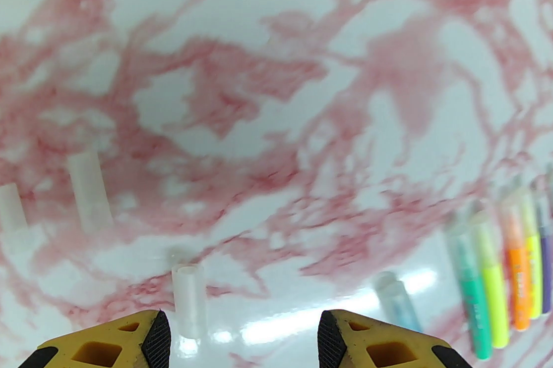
Prompt: If a scanner swept across the photo starting from its left edge, which would it reach first, the yellow pen at pixel (481, 225) or the translucent cylindrical cap at pixel (188, 276)?
Response: The translucent cylindrical cap

Prompt: Turn this picture upside down. Is the yellow pen at pixel (481, 225) then on the right or left of the translucent cylindrical cap at pixel (188, 276)?
Response: Left

